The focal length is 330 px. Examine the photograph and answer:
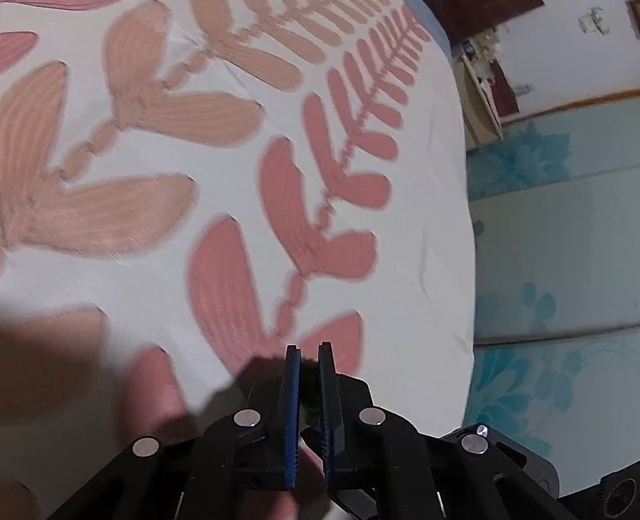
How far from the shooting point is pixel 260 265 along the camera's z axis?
0.150m

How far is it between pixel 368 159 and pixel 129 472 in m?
0.253

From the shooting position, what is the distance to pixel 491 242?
1.219 meters

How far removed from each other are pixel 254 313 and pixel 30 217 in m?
0.102

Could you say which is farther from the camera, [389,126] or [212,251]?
[389,126]

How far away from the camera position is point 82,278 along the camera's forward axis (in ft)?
0.297

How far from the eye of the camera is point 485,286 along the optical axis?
3.668ft

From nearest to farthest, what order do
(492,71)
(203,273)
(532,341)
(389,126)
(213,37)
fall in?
1. (203,273)
2. (213,37)
3. (389,126)
4. (532,341)
5. (492,71)

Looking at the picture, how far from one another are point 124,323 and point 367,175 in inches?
7.92

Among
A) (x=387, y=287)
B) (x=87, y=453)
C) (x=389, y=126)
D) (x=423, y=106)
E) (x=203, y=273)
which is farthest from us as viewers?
(x=423, y=106)

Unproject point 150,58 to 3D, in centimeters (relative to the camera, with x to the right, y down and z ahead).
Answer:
(-8.4, -10.4, 12.5)

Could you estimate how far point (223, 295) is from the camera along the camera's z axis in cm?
13.3

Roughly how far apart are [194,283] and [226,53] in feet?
0.471

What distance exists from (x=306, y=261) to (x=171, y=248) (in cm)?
7.4

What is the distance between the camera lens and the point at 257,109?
0.567ft

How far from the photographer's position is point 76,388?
0.080m

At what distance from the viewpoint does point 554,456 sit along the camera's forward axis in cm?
60.0

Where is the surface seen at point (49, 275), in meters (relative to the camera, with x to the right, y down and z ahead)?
(-0.090, 0.003, 0.081)

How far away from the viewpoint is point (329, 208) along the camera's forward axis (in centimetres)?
19.9

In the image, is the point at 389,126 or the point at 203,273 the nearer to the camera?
the point at 203,273

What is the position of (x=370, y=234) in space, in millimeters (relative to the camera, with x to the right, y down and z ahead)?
(35, -18, 224)

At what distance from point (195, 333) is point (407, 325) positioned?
161 millimetres

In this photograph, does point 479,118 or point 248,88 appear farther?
point 479,118
